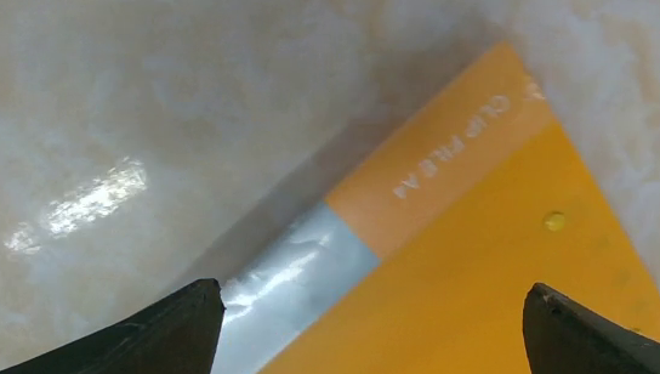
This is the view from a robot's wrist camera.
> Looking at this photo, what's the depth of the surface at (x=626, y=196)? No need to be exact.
about 23 cm
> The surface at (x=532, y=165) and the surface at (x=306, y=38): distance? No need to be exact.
about 10 cm
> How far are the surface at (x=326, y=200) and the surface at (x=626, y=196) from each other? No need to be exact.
about 14 cm
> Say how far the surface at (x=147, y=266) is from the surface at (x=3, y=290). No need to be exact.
about 5 cm
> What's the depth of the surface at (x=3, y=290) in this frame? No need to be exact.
about 20 cm
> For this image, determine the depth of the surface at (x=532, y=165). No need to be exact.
about 20 cm
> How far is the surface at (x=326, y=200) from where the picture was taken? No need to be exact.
about 19 cm
